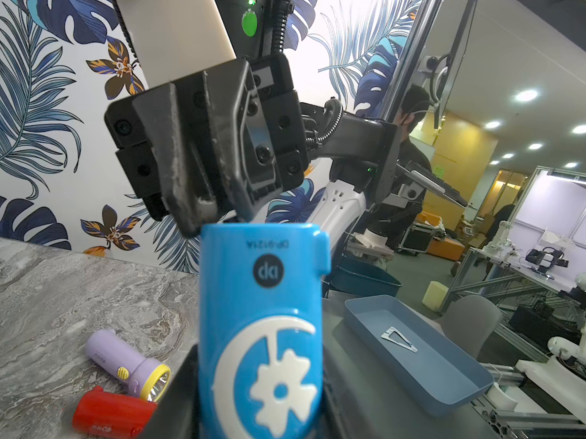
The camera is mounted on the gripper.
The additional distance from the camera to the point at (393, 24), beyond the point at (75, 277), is 15.7cm.
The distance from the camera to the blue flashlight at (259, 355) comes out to 6.2cm.
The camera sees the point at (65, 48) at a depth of 46.9cm.
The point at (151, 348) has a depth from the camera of 40.5cm.
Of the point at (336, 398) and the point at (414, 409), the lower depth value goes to the point at (336, 398).
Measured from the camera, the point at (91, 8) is 46.1cm away.
